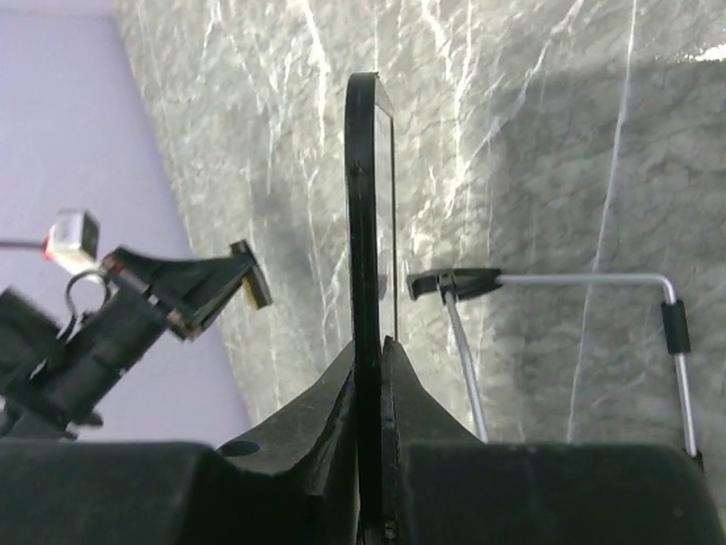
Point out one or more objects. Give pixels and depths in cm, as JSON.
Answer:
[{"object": "whiteboard", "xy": [363, 237], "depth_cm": 10.6}]

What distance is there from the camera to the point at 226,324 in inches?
31.40

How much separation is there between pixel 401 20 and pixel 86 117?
2.026ft

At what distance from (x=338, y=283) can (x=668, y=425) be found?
308 mm

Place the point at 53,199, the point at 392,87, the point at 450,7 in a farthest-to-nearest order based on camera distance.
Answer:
the point at 53,199 → the point at 392,87 → the point at 450,7

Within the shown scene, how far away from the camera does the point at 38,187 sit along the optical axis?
2.436ft

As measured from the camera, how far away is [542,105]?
27.6 centimetres

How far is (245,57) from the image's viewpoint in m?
0.512

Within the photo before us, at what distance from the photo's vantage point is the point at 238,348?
0.785 metres

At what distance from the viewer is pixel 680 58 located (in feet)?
0.713

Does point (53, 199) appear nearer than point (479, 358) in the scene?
No

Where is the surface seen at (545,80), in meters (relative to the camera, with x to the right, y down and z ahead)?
(0.097, -0.102, 0.272)

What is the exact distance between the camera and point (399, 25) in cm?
34.3

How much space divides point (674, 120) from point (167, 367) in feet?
2.518

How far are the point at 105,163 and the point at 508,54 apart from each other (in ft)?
2.246

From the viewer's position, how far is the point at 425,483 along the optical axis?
32 mm

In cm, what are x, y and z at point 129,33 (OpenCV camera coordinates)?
(-32.7, -33.5, 74.8)

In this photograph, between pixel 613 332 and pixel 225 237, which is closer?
pixel 613 332
